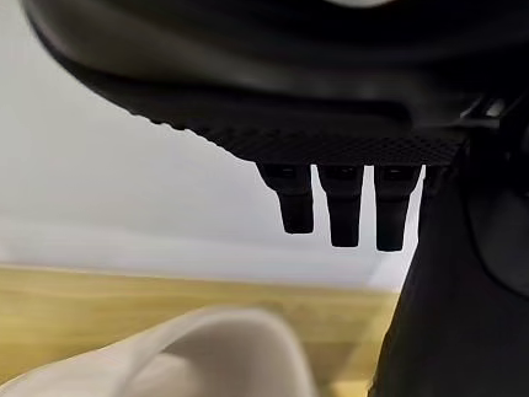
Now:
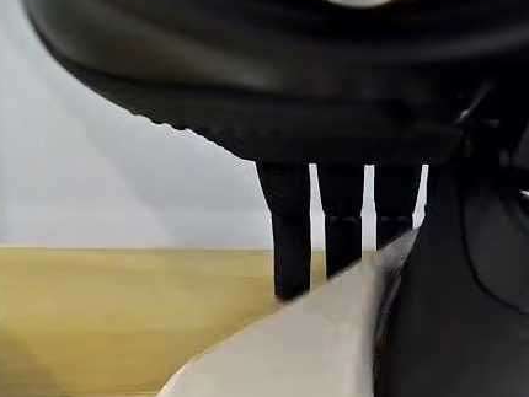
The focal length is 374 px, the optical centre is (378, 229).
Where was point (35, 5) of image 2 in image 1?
on the gripper
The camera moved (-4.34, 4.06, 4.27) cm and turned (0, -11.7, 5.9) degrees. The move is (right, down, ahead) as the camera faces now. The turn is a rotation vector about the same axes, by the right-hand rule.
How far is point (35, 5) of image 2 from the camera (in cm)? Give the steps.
Match in image 1: it moves with the camera, so can't triangulate
Estimated depth ≈ 5.0 cm
